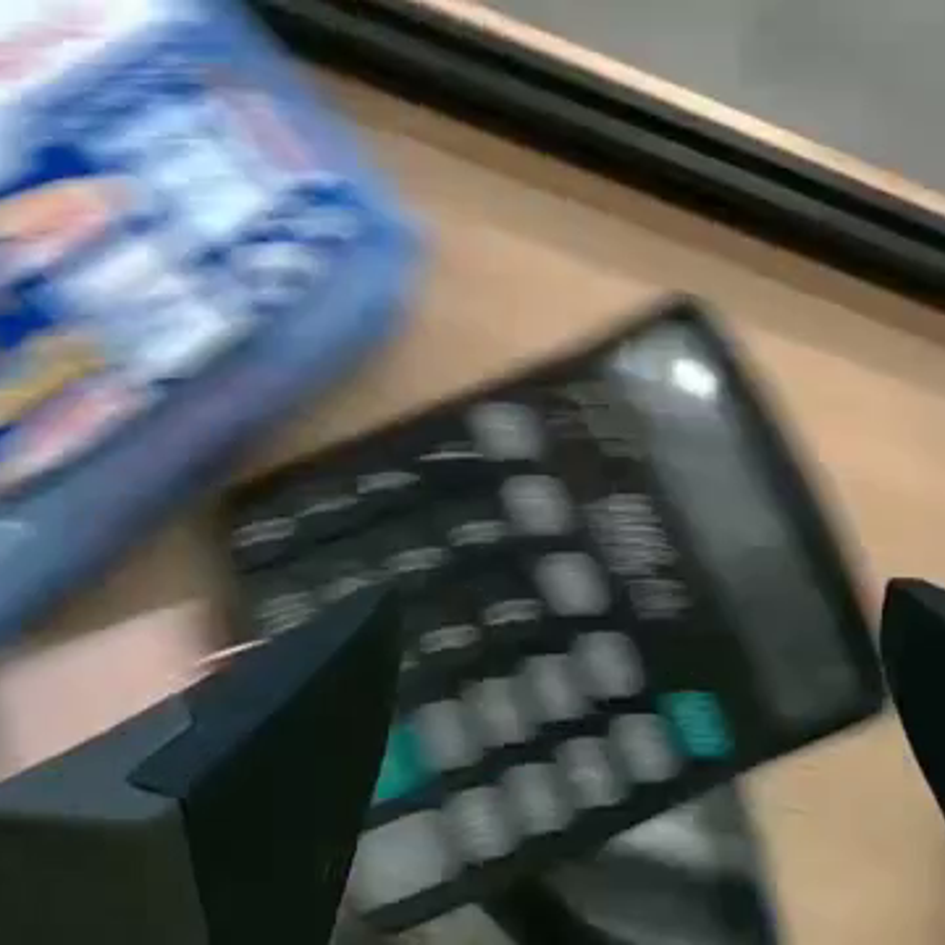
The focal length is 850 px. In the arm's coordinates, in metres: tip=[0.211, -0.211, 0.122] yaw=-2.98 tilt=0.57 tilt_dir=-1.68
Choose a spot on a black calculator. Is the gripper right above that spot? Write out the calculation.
Black calculator: pixel (568, 605)
Where the gripper would land: (536, 629)
Offset right in the image ≈ 0.008 m
Offset up in the image ≈ 0.006 m
Image right, in the arm's axes = (cos(yaw), sin(yaw)) = (cos(-2.98), sin(-2.98)) = (-0.987, -0.161)
Image up, in the arm's axes = (-sin(yaw), cos(yaw)) = (0.161, -0.987)
Move = offset right · image right + offset up · image up = 0.008 · (-0.987, -0.161) + 0.006 · (0.161, -0.987) = (-0.007, -0.007) m
Target = tip + move = (0.211, -0.211) + (-0.007, -0.007) = (0.204, -0.218) m
Length of the move = √((-0.007)² + (-0.007)²) = 0.010 m
Lined up (within 0.02 m)? 0.010 < 0.02, so yes
